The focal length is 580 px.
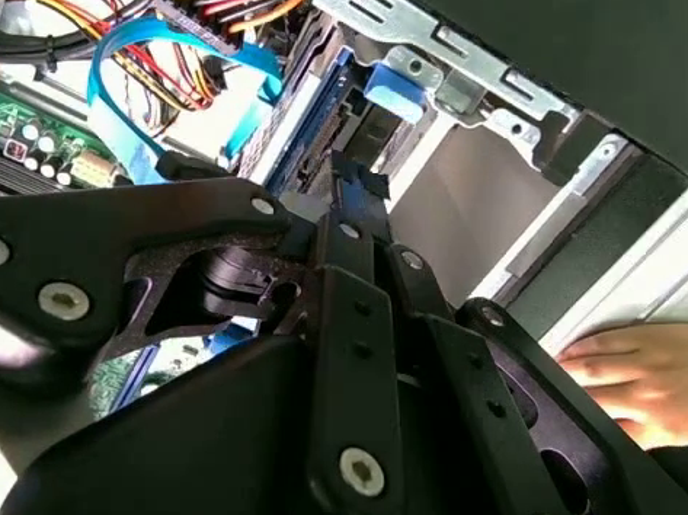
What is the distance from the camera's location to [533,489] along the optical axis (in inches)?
2.97

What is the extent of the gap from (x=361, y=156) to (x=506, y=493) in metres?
0.119

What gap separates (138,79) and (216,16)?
0.111 metres

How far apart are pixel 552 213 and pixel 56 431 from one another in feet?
0.484

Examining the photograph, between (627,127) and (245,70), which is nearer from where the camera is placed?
(627,127)

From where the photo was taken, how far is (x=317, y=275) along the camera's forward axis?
0.099 meters

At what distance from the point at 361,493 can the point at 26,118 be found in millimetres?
308

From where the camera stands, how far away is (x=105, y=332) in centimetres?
6.8

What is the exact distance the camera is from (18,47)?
0.751 ft

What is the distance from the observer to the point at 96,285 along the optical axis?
72 mm

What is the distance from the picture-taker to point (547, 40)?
0.140 meters

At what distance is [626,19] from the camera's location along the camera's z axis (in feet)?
0.454

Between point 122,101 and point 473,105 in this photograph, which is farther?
point 122,101

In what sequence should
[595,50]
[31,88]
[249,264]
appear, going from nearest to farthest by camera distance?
[249,264], [595,50], [31,88]

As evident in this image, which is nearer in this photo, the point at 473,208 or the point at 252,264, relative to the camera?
the point at 252,264

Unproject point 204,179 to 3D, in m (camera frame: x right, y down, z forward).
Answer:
(-0.026, -0.015, 0.107)

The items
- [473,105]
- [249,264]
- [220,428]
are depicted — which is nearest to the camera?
[220,428]

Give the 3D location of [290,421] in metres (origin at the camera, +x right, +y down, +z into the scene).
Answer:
(-0.007, 0.021, 0.075)

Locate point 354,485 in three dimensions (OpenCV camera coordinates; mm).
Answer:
(1, 24, 63)

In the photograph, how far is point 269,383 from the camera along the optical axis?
0.260ft

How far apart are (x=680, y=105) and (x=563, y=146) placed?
0.030m

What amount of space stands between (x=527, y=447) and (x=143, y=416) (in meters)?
0.052

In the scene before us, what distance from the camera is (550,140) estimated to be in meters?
0.164
